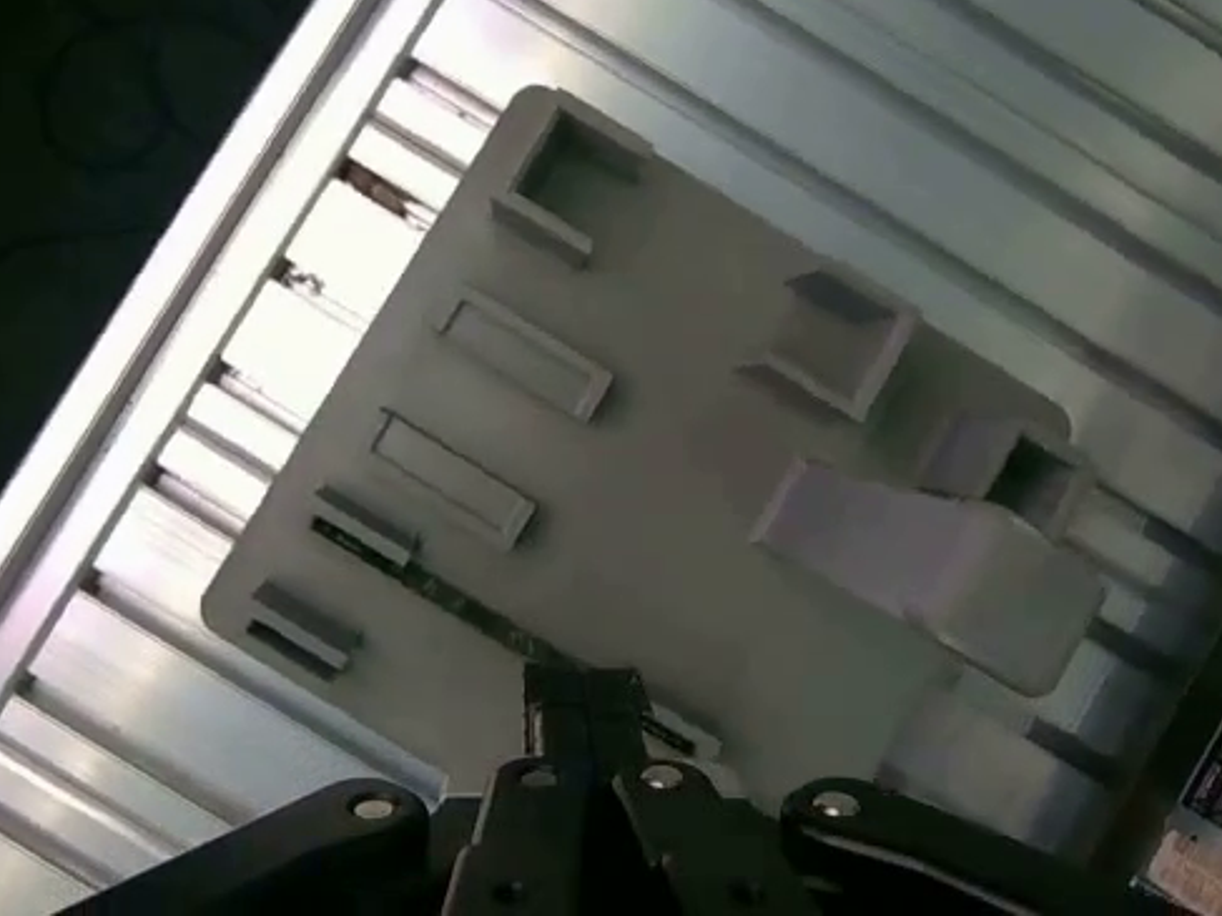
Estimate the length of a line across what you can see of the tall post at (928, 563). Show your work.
True size: about 2.6 cm
Edges: (899, 617), (963, 501)
Size in the image = sqrt((963 - 899)^2 + (617 - 501)^2) = 132 px
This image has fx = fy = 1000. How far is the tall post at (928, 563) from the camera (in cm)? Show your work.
Depth = focal length * true size / size in the image = 1000 * 2.6 / 132 = 19.7 cm
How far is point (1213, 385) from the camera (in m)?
0.337
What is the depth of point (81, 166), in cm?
115.3
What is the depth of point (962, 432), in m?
0.310
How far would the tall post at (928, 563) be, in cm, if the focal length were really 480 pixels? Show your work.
Depth = focal length * true size / size in the image = 480 * 2.6 / 132 = 9.5 cm
